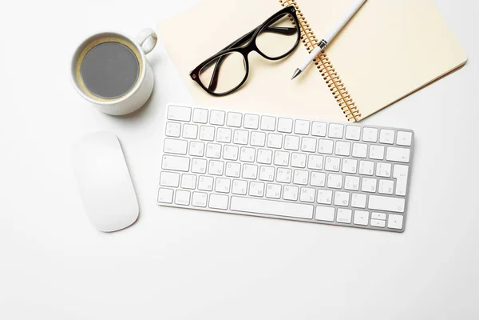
Question: Estimate the white computer mouse's real width, not how big it looks in the image.
1: 59 mm
2: 100 mm
Answer: 1: 59 mm

Question: Can you estimate how wide the white ceramic mug actually is?
1: 93 mm
2: 139 mm
Answer: 1: 93 mm

Question: longest dimension the white computer mouse
1: 111 mm
2: 206 mm
3: 60 mm
4: 32 mm
Answer: 1: 111 mm

